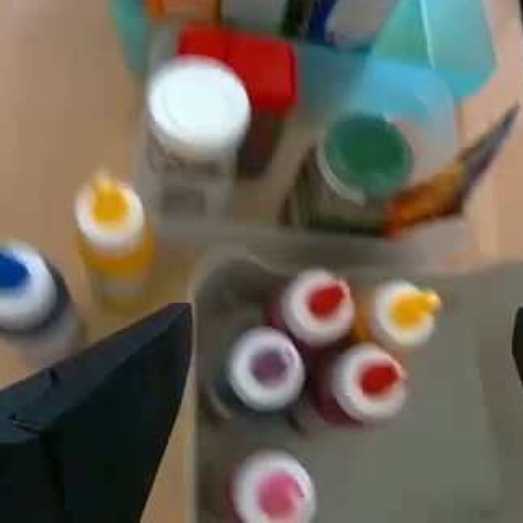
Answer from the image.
[request] If the photo were rotated 180 degrees, which side of the blue-capped bottle seen at (15,287) would the yellow-capped bottle seen at (110,230) be on, left or right?
[reply] Left
[request] Which way, right or left, should the view swing so the shot moves off the blue-capped bottle seen at (15,287) and onto the yellow-capped bottle seen at (110,230)?
[reply] Right
